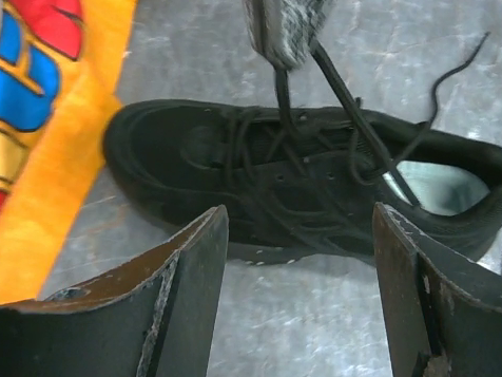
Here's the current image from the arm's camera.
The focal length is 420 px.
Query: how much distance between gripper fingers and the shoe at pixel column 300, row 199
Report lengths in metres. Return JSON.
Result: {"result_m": 0.095}
